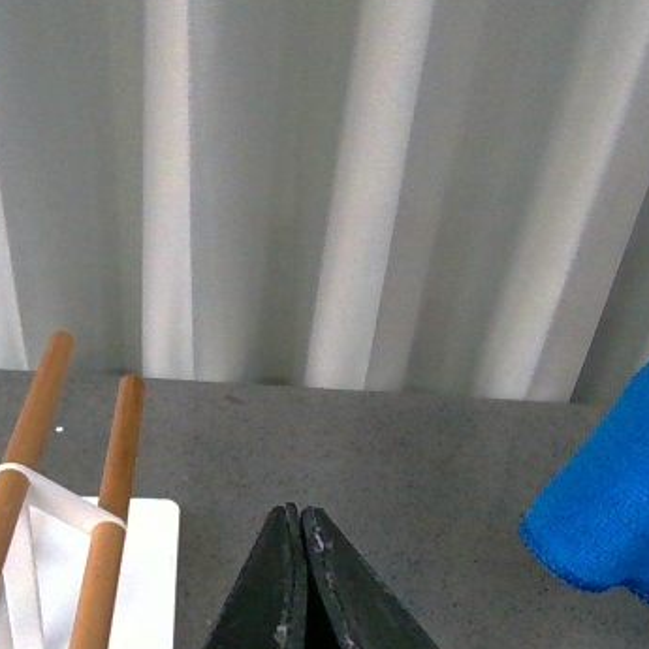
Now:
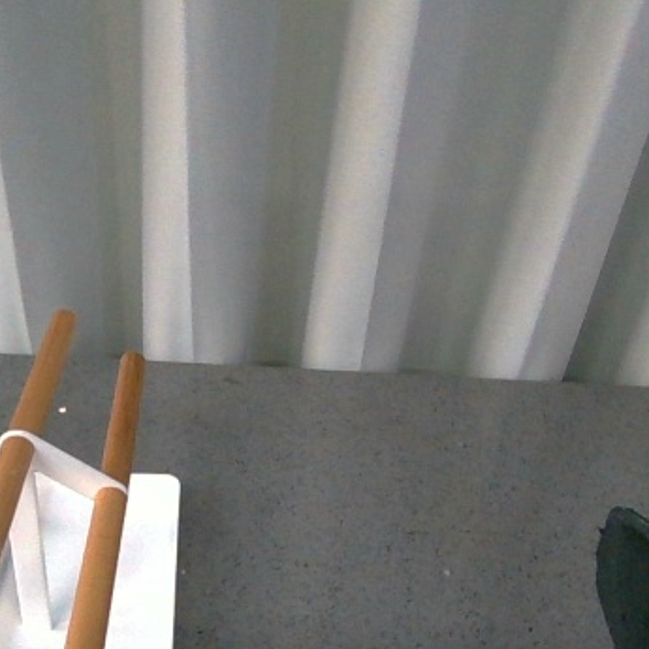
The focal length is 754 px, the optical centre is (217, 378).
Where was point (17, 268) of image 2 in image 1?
[14, 282]
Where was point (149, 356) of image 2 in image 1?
[149, 373]
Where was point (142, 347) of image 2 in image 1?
[141, 363]
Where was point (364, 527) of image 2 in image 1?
[368, 555]
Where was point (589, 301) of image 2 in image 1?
[599, 320]
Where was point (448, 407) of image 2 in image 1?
[454, 427]
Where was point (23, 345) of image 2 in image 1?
[20, 360]
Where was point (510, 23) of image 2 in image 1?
[522, 37]
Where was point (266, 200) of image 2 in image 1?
[269, 215]
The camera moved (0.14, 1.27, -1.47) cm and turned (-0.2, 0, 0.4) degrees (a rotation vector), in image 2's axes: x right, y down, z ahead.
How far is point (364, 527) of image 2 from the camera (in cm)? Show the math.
Match in image 1: (368, 555)
Lens distortion: small
With the camera's turn undone = (368, 555) rotated by (0.2, 0, -0.4) degrees = (369, 551)
Shift in y = 551 - 527 = 24 px
Pixels from centre = 551 - 378 = 173 px
Depth = (focal length * move down - pixels from centre * move ahead) / shift = (754 * 1.27 - 173 * (-1.47)) / 24 = (957.58 - (-254.31)) / 24 = 1211.89 / 24 = 50.5 cm
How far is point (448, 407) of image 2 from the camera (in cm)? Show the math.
Match in image 1: (454, 427)
Lens distortion: small
With the camera's turn undone = (454, 427) rotated by (0.2, 0, -0.4) degrees = (454, 423)
Shift in y = 423 - 407 = 16 px
Pixels from centre = 423 - 378 = 45 px
Depth = (focal length * move down - pixels from centre * move ahead) / shift = (754 * 1.27 - 45 * (-1.47)) / 16 = (957.58 - (-66.15)) / 16 = 1023.73 / 16 = 64.0 cm
